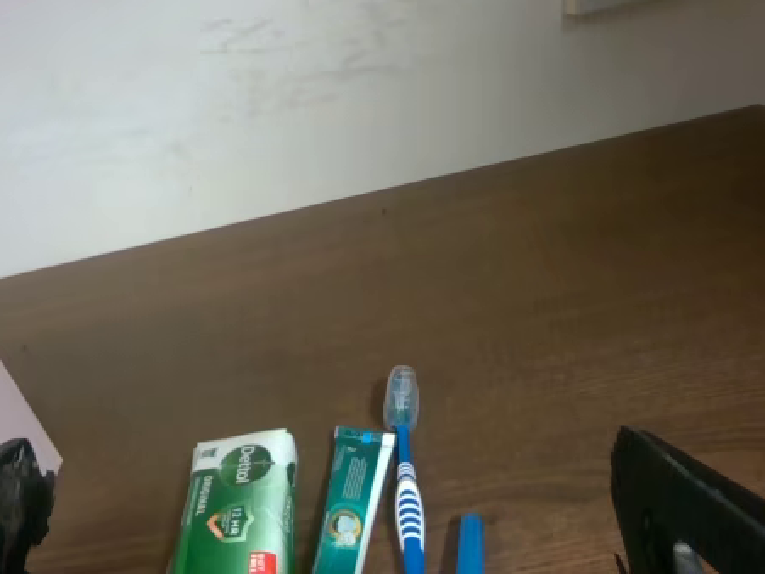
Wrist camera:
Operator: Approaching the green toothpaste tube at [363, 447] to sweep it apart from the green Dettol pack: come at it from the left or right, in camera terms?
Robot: left
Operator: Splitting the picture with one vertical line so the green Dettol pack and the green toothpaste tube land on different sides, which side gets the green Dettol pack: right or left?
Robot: left
